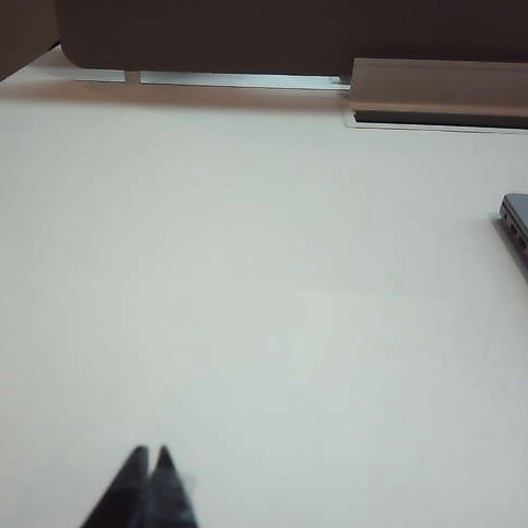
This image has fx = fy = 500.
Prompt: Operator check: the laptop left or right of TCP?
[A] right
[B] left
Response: [A] right

